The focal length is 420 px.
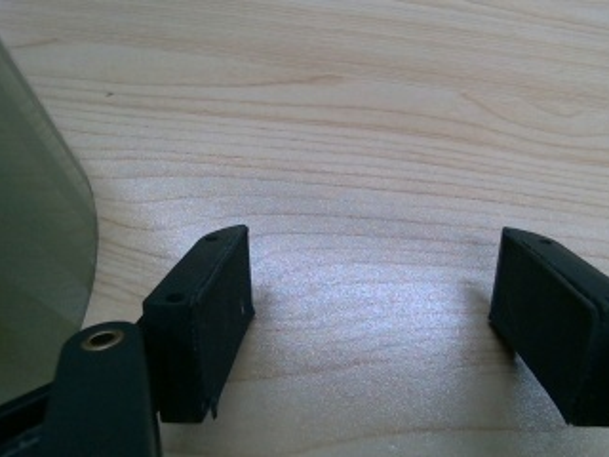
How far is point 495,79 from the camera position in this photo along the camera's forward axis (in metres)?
0.15

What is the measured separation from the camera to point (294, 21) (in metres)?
0.17

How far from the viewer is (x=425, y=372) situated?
99 mm

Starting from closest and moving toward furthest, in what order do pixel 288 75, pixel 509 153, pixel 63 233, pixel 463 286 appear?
pixel 63 233, pixel 463 286, pixel 509 153, pixel 288 75

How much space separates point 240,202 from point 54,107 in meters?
0.08

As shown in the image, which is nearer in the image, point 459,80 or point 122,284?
point 122,284

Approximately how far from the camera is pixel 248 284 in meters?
0.09

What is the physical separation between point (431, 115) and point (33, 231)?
11.8 centimetres

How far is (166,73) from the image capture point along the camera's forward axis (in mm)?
157

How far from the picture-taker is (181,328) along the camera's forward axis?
0.07 metres

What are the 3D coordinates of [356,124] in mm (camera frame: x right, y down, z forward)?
(18, -35, 140)

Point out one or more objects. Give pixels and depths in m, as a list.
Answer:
- bucket wall (2,237): 0.082 m

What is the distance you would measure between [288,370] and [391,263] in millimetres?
39

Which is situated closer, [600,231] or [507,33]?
[600,231]

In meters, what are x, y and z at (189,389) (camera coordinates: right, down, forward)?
(-0.018, 0.026, 0.068)

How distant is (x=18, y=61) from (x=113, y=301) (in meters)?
0.11

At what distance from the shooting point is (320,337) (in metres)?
0.10

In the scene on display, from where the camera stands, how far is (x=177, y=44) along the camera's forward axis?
165 millimetres
